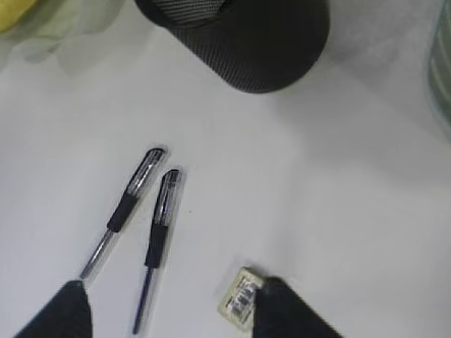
Input: the 3d offset from hand to the eraser at (x=240, y=295) in hand frame
Roughly is fine.
Output: 5 cm right, 11 cm down and 15 cm forward.
Input: Report the distance the pens at (x=152, y=260) lies ahead of the fingertips along the gripper's heading. Roughly is fine.
Output: About 19 cm.
